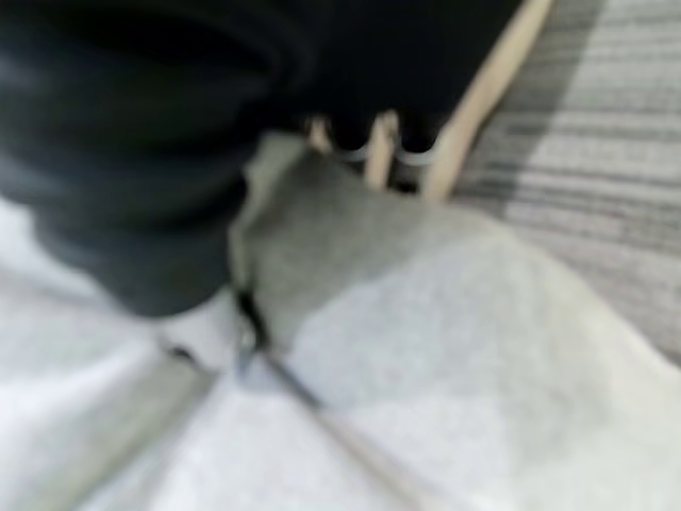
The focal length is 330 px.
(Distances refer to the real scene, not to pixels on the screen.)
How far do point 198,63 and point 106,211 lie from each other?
0.111 feet

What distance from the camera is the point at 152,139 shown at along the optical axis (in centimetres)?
6.2

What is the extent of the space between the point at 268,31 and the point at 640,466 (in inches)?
6.09

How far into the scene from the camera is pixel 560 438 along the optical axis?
108 mm

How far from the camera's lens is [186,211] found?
0.076 meters

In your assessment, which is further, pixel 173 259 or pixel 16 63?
pixel 173 259

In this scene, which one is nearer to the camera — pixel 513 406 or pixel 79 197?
pixel 79 197

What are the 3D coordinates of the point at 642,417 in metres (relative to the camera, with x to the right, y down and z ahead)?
(0.106, 0.049, 0.110)

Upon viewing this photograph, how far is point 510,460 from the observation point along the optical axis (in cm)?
10.6

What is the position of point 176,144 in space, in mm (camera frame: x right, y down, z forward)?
(-28, -24, 64)

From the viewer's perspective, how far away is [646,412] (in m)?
0.111

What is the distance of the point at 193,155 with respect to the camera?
6.7 centimetres

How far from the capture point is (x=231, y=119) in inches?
2.68

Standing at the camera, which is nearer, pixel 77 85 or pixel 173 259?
pixel 77 85

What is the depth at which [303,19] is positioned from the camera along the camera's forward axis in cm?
6.1

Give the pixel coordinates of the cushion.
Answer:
(447, 352)
